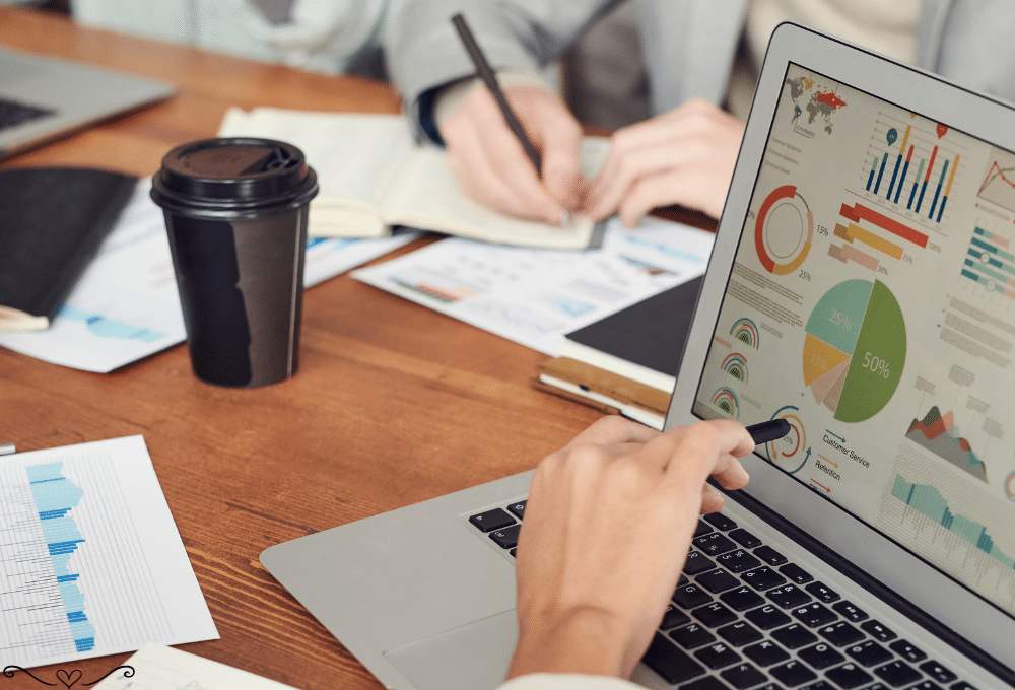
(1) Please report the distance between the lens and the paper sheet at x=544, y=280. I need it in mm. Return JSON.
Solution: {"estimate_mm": 928}
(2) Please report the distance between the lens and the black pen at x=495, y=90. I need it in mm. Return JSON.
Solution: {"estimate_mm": 1017}
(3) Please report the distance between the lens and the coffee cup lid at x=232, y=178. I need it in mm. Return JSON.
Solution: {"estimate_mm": 742}
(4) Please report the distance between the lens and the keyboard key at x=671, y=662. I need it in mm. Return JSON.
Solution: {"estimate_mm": 610}
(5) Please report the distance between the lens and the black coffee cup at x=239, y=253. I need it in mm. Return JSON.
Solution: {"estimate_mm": 753}
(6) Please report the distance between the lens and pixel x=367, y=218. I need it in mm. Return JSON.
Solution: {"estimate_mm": 968}
